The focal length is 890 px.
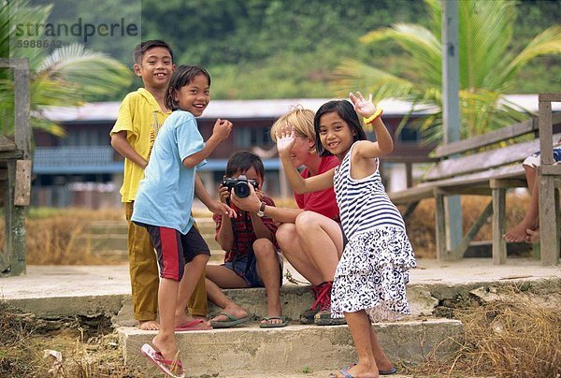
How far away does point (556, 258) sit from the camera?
6.05 meters

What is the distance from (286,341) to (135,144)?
1.35 metres

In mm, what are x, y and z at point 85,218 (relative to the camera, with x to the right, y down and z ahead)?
(-3073, 464, 14031)

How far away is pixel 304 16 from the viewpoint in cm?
4019

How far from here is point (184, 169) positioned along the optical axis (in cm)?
447

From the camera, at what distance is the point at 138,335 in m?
4.48

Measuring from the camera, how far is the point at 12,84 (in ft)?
28.8

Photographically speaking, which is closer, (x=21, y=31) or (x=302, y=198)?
(x=302, y=198)

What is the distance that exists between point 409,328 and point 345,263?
0.70 meters

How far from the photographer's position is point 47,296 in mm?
4996

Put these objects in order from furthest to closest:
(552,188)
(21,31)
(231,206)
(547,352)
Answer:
(21,31) → (552,188) → (231,206) → (547,352)

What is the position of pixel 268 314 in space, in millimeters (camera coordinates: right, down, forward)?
(-64, 687, 4859)

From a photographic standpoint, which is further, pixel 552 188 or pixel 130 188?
pixel 552 188

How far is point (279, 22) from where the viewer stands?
40.3 m

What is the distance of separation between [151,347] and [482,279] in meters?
2.08

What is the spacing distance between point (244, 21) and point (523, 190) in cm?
2432

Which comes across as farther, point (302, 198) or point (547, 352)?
point (302, 198)

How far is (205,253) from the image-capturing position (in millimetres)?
4602

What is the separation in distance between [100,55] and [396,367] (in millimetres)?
10750

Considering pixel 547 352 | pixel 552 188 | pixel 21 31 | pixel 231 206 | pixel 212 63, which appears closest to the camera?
pixel 547 352

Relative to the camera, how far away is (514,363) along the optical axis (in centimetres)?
423

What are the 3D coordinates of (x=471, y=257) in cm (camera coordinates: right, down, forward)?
(187, 67, 870)

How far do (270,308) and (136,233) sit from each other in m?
0.83
